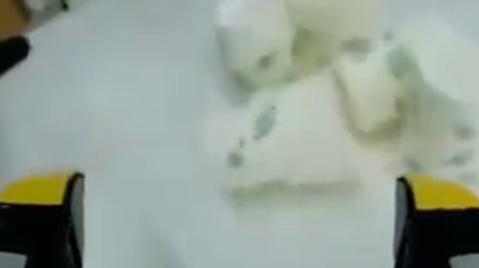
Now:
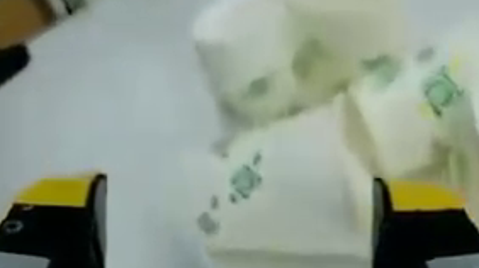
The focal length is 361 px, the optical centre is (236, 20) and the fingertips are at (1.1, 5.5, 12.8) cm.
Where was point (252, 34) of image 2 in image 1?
[260, 22]
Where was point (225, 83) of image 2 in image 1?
[238, 59]
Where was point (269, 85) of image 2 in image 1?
[271, 61]
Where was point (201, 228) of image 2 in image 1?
[229, 165]
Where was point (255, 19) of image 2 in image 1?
[263, 11]
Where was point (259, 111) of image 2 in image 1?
[264, 79]
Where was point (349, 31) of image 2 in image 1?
[332, 21]
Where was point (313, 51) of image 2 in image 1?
[303, 37]
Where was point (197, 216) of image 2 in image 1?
[226, 156]
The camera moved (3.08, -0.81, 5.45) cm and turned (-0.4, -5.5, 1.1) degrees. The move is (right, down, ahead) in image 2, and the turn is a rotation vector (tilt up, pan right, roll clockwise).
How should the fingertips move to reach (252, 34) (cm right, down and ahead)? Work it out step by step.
Match in image 1: (260, 22)
Lens distortion: small
Corrected for the turn = (260, 22) rotated by (0.4, 5.5, -1.1) degrees = (295, 19)
Disparity in x = 295 − 252 = 43 px
Pixels from centre = 295 − 236 = 59 px
Depth = (focal length × move right − pixels from centre × move ahead) / disparity = (361 × 3.08 − 59 × 5.45) / 43 = (1111.88 − 321.55) / 43 = 790.33 / 43 = 18.4 cm
Right of the camera = (x − centre x) × depth / focal length = (252 − 236) × 18.4 / 361 = 0.8 cm
Down from the camera = (y − centre y) × depth / focal length = (34 − 20) × 18.4 / 361 = 0.7 cm
From the fingertips = (right, down, depth) − fingertips = (0.8, 0.7, 18.4) − (1.1, 5.5, 12.8) = (-0.3, -4.8, 5.6) cm
Would closing now pinch that exact spot? no
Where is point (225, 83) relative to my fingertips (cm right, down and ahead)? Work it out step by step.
Match in image 1: (238, 59)
Lens distortion: small
Corrected for the turn = (238, 59) rotated by (0.4, 5.5, -1.1) degrees = (273, 56)
Disparity in x = 273 − 225 = 48 px
Pixels from centre = 273 − 236 = 37 px
Depth = (focal length × move right − pixels from centre × move ahead) / disparity = (361 × 3.08 − 37 × 5.45) / 48 = (1111.88 − 201.65) / 48 = 910.23 / 48 = 19.0 cm
Right of the camera = (x − centre x) × depth / focal length = (225 − 236) × 19.0 / 361 = -0.6 cm
Down from the camera = (y − centre y) × depth / focal length = (83 − 20) × 19.0 / 361 = 3.3 cm
From the fingertips = (right, down, depth) − fingertips = (-0.6, 3.3, 19.0) − (1.1, 5.5, 12.8) = (-1.7, -2.2, 6.2) cm
Would closing now pinch that exact spot? no
